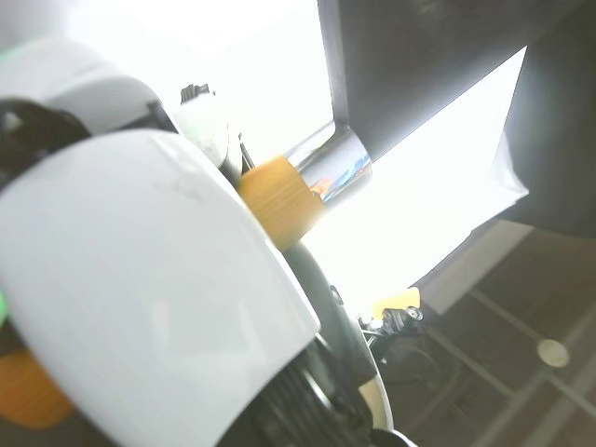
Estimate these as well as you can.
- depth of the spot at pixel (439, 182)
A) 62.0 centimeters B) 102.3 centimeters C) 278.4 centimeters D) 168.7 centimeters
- A) 62.0 centimeters
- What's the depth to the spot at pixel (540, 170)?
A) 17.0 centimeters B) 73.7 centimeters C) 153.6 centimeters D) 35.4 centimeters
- B) 73.7 centimeters
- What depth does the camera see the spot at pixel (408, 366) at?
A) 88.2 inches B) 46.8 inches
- A) 88.2 inches
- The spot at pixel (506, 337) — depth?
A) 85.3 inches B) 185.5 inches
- A) 85.3 inches
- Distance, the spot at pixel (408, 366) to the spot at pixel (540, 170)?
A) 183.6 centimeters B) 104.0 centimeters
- A) 183.6 centimeters
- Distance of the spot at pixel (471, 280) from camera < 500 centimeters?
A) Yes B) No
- A) Yes
